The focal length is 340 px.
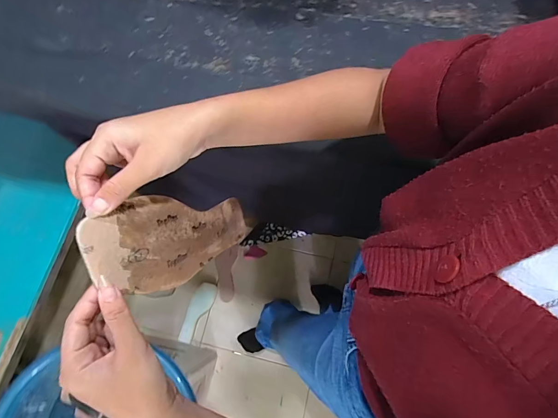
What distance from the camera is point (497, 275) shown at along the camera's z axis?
210mm

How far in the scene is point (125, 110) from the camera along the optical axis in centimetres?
47.2

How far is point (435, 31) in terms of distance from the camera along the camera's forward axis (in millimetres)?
513

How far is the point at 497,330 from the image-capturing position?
19.4 cm

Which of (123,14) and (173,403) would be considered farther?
(123,14)

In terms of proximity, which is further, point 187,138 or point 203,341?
point 203,341

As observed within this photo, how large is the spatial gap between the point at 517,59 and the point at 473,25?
1.289 ft

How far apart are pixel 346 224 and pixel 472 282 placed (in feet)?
2.400

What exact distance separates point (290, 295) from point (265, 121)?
1068mm

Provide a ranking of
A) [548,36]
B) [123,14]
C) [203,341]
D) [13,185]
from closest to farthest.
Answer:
[548,36], [123,14], [13,185], [203,341]

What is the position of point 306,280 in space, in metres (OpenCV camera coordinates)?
(0.097, 0.264, 1.264)

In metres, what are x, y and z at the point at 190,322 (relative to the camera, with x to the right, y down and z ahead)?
(-0.322, 0.411, 1.225)

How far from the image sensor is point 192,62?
1.641 ft

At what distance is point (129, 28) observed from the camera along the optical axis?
51.9 cm

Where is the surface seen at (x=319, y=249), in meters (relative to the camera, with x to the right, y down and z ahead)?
(0.150, 0.154, 1.314)

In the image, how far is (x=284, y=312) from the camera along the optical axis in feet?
3.122

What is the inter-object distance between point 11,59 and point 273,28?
0.403m

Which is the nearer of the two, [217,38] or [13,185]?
[217,38]

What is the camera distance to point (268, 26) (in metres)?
0.514

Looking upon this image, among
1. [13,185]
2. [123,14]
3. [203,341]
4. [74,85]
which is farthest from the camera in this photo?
[203,341]

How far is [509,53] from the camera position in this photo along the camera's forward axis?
0.242 meters

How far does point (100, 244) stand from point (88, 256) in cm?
1.3

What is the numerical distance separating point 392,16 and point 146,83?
1.322ft
